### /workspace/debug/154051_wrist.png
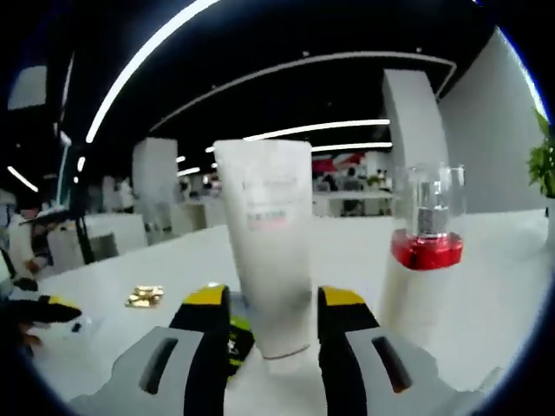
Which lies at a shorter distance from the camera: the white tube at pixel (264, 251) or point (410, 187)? Point (410, 187).
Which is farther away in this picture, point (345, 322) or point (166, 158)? Point (166, 158).
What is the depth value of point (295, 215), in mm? 98 millimeters.
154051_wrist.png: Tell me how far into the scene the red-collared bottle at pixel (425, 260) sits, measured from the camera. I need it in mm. 60 millimeters.
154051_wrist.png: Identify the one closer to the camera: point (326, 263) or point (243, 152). Point (243, 152).
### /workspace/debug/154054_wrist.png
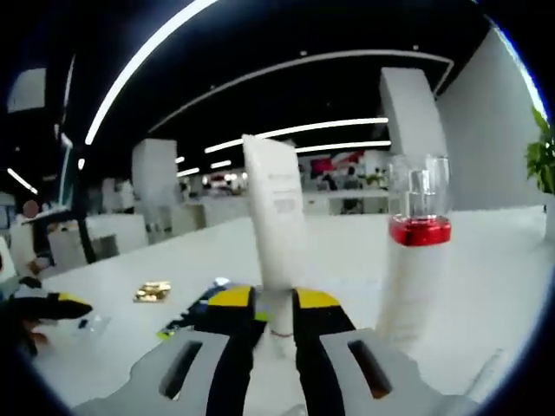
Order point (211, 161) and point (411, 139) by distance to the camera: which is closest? Point (411, 139).
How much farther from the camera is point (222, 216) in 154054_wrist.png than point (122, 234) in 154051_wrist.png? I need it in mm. 1382 millimeters.
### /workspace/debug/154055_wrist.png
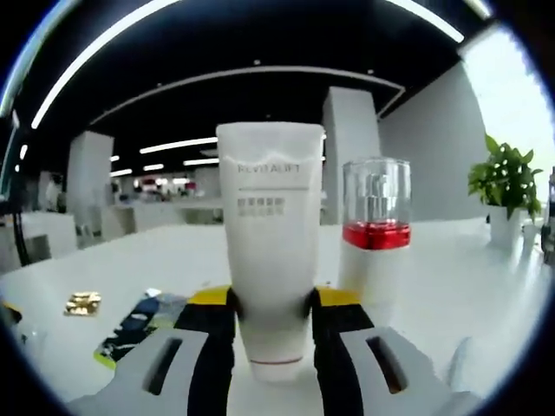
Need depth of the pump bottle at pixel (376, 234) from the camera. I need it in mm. 85 millimeters.
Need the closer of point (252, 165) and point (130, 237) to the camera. Point (252, 165).
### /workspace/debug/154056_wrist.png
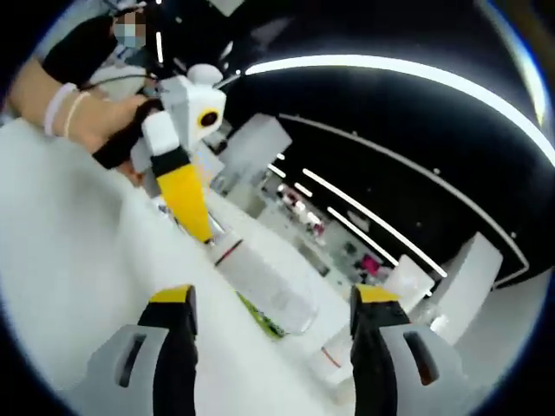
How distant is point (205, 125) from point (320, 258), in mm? 2559 millimeters.
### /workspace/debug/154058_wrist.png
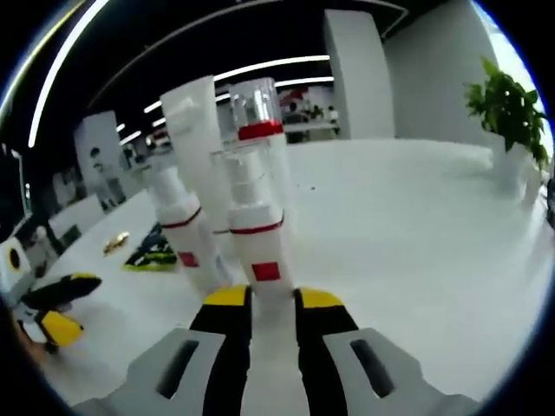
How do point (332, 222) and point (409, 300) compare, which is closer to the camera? Point (409, 300).
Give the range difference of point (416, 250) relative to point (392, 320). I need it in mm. 55 millimeters.
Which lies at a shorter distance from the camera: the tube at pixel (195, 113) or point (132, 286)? The tube at pixel (195, 113).
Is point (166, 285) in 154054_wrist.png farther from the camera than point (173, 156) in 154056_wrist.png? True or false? True.
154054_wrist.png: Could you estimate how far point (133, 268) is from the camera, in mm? 343 millimeters.
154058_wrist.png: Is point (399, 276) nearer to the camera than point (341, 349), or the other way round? Point (341, 349).
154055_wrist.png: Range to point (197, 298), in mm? 85 millimeters.
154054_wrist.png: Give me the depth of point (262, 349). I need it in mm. 145 millimeters.
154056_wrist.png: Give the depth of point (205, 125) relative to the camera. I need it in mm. 175 millimeters.
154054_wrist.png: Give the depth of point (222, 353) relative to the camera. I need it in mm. 51 millimeters.
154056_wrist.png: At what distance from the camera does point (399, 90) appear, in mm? 1529 millimeters.
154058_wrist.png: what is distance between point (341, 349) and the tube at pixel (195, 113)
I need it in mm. 189 millimeters.
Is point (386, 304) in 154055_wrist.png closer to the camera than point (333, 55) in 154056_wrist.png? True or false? True.
